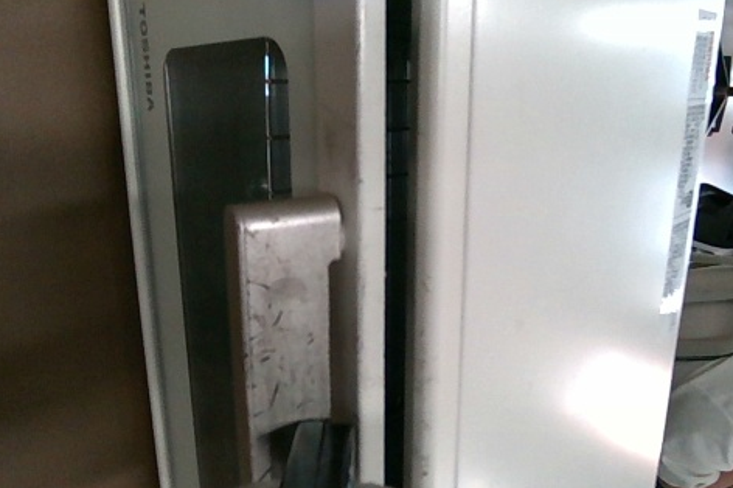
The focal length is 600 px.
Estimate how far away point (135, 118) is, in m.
0.26
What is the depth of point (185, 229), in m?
0.24
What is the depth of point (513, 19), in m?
0.15
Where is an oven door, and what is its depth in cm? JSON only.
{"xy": [179, 258], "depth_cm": 25.2}
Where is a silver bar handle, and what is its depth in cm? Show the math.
Position in the image: (283, 319)
Edge pixels: (233, 339), (330, 335)
Size in pixels = √((330 - 233)² + (339 - 335)²) = 97 px
Real size ≈ 2.4 cm
Distance from the camera = focal length × real size / size in pixels = 600 × 2.4 / 97 = 14.8 cm
